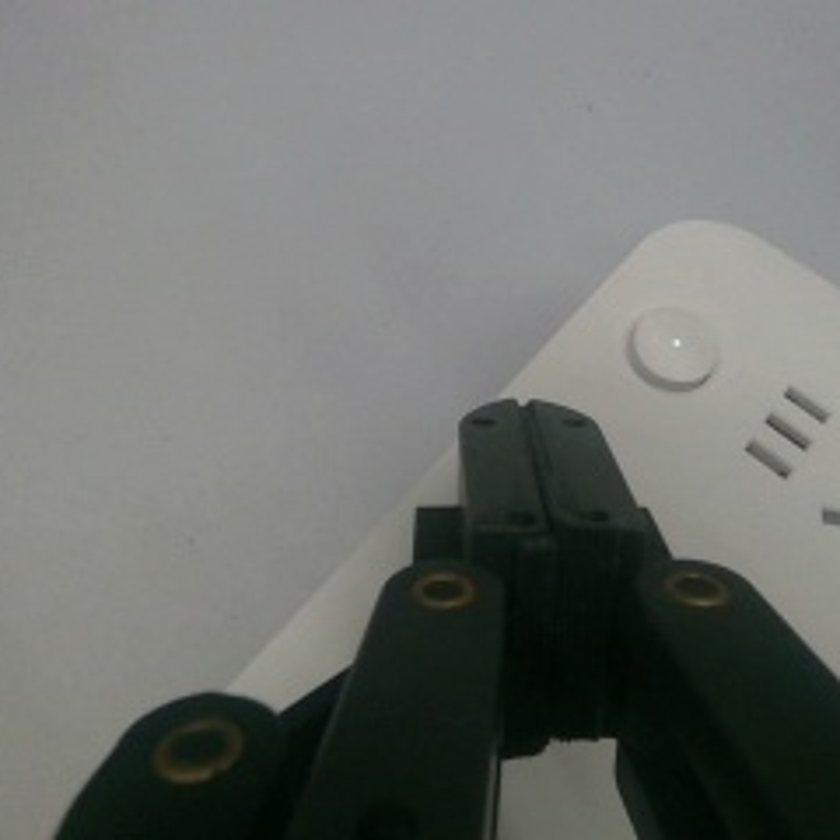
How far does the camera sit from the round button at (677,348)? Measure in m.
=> Approx. 0.125 meters.
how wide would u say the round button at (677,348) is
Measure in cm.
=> Approx. 1.5 centimeters.
